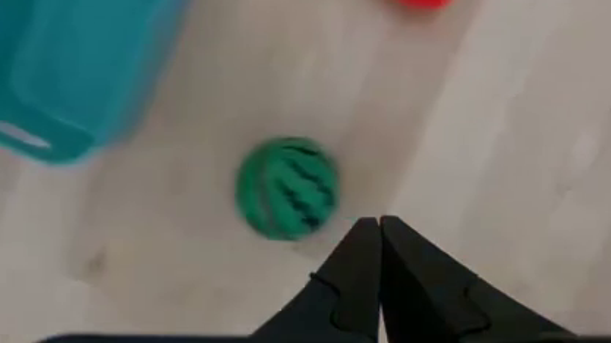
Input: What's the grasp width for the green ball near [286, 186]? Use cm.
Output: Roughly 5.9 centimetres.
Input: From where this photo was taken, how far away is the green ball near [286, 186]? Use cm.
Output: I'd say 25.9 centimetres.
